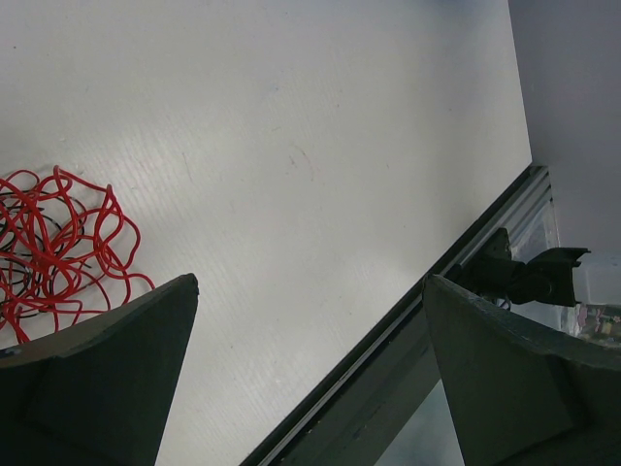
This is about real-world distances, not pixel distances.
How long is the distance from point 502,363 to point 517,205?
2.258 feet

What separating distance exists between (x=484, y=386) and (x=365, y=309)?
0.372 meters

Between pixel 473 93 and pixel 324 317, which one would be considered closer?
pixel 324 317

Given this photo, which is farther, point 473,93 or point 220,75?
point 473,93

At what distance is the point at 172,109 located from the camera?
0.299 metres

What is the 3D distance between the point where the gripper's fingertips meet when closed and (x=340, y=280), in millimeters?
286

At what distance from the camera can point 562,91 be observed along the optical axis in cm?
66.4

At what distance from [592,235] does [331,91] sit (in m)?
0.680

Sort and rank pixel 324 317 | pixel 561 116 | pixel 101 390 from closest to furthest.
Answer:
pixel 101 390, pixel 324 317, pixel 561 116

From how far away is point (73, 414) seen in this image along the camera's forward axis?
0.073 metres

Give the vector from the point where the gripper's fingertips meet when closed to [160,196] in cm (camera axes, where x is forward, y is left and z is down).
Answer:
(15.1, 11.9, -5.1)

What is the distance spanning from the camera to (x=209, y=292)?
1.099ft

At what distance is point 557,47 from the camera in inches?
24.94

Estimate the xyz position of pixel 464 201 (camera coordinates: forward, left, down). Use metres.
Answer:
(0.579, -0.230, -0.057)

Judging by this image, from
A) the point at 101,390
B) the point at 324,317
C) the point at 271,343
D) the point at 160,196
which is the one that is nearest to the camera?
the point at 101,390

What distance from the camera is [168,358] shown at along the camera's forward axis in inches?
4.75

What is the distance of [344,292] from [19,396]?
39.0 centimetres

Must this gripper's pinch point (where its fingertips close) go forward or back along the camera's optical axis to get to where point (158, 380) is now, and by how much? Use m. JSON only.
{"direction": "back", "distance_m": 0.036}

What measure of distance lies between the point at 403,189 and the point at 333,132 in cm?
13.4

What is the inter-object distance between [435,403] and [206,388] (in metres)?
0.383

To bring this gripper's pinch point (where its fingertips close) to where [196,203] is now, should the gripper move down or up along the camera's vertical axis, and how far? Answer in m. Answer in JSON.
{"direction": "up", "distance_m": 0.047}

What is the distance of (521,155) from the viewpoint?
683 millimetres

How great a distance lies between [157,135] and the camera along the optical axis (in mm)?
294

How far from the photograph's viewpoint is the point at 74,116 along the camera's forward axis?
259mm

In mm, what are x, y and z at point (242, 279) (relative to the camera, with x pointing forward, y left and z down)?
(354, 66, 37)

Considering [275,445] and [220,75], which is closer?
[220,75]

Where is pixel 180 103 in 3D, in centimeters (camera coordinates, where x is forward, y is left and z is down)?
(30.3, 10.6, -10.9)
